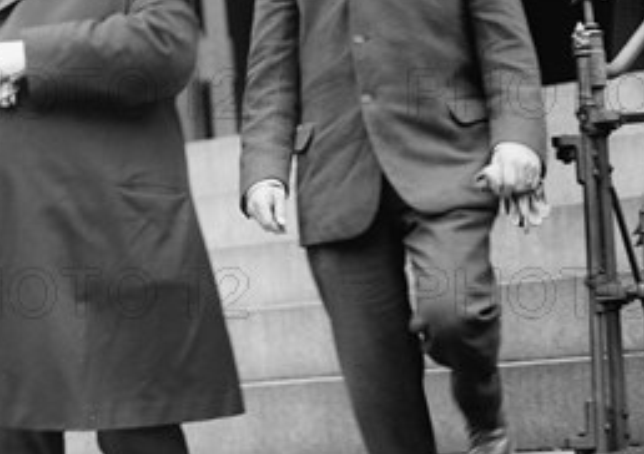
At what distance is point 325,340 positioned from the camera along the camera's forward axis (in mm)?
6449

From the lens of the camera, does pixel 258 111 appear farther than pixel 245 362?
No

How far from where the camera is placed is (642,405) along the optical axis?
18.0ft

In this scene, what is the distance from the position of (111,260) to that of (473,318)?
869mm

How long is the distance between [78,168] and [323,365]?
1532mm

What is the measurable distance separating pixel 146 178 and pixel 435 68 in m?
0.73

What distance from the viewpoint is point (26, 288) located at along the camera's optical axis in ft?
16.5

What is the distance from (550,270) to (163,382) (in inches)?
73.3

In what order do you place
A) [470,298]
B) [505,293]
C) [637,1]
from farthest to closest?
[637,1] → [505,293] → [470,298]

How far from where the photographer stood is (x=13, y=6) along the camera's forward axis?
533cm

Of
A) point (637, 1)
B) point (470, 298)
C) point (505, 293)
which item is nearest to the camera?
point (470, 298)

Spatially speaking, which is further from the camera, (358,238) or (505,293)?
(505,293)

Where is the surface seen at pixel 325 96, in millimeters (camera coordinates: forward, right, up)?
(5243, 9, 317)

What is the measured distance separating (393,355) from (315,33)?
0.82 meters

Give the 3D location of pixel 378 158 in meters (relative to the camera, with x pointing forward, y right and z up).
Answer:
(5.07, 0.13, 0.16)

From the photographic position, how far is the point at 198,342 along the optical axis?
514cm

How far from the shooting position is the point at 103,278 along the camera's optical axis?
506 cm

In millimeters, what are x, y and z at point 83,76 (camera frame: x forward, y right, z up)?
(5056, -559, 355)

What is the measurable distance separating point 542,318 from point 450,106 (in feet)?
3.67

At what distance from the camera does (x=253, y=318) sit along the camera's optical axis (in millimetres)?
6568

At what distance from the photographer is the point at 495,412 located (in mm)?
5118

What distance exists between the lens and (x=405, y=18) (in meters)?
5.14
